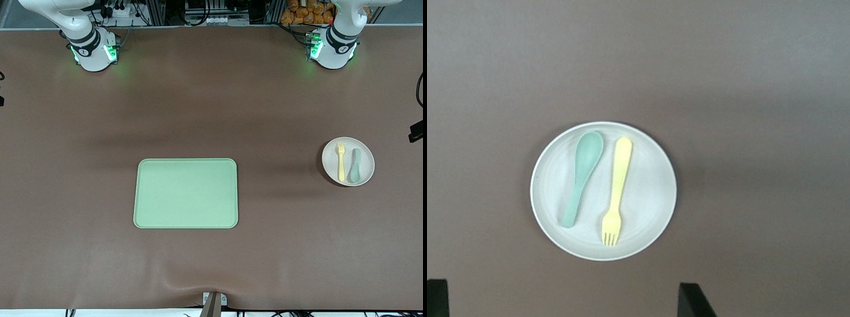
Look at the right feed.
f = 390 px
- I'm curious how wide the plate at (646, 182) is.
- 203 mm
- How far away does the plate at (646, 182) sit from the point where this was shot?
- 551 mm
